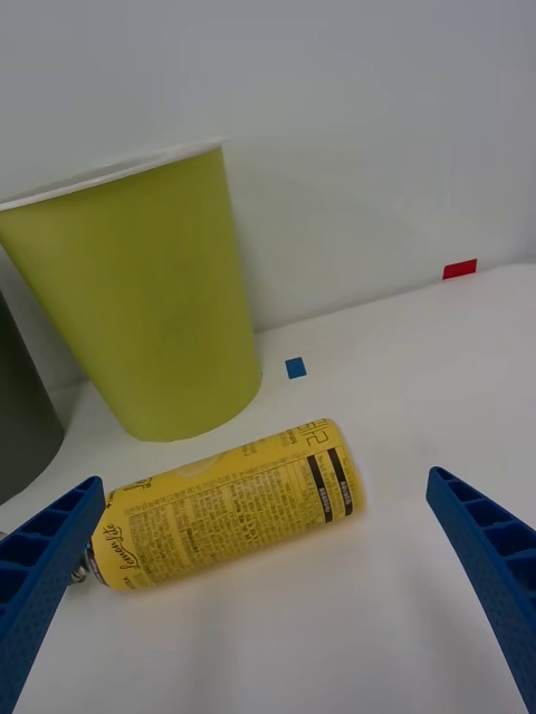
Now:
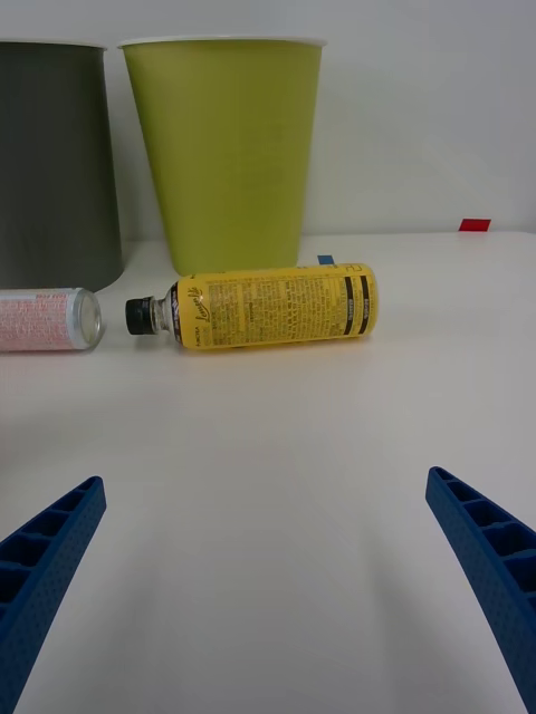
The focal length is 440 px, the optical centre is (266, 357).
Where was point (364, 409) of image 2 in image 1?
[373, 674]
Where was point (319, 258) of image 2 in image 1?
[288, 365]
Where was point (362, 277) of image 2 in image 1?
[330, 451]
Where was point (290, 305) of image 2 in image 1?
[242, 517]
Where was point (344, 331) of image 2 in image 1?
[325, 522]
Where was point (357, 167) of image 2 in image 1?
[307, 245]
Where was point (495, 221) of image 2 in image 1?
[482, 260]
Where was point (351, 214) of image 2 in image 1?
[314, 295]
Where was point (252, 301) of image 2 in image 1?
[191, 526]
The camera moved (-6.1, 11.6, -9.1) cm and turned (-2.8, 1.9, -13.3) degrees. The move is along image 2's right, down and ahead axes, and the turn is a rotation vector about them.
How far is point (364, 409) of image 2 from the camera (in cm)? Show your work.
Same point in image 1: (373, 674)
Lens distortion: small
Without the rotation = (373, 674) rotated by (2.8, -1.9, 13.3) degrees = (284, 655)
Disparity in y = 655 - 409 = 246 px
Pixels from centre = 655 - 357 = 298 px
Depth = (focal length * move down - pixels from centre * move ahead) / disparity = (440 * 11.6 - 298 * (-9.1)) / 246 = (5104 - (-2711.8)) / 246 = 7815.8 / 246 = 31.8 cm
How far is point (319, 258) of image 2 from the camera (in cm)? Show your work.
Same point in image 1: (288, 365)
Lens distortion: small
Without the rotation = (288, 365) rotated by (2.8, -1.9, 13.3) degrees = (274, 347)
Disparity in y = 347 - 258 = 89 px
Pixels from centre = 347 - 357 = -10 px
Depth = (focal length * move down - pixels from centre * move ahead) / disparity = (440 * 11.6 - (-10) * (-9.1)) / 89 = (5104 - 91) / 89 = 5013 / 89 = 56.3 cm
